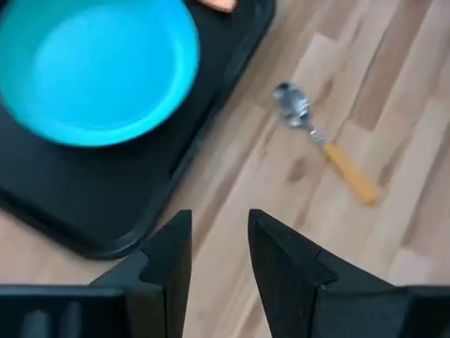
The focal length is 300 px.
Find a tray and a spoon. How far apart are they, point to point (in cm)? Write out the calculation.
Tray: pixel (88, 193), depth ~ 37.8 cm
Spoon: pixel (291, 98), depth ~ 41.4 cm
Difference in the image plane ~ 29.3 cm
Depth difference = 41.4 - 37.8 = 3.6 cm
Straight-line distance = sqrt(difference in the image plane**2 + depth difference**2) = sqrt(29.3**2 + 3.6**2) = 29.5 cm
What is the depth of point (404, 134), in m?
0.42
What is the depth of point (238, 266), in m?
0.37
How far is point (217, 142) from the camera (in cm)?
40.2
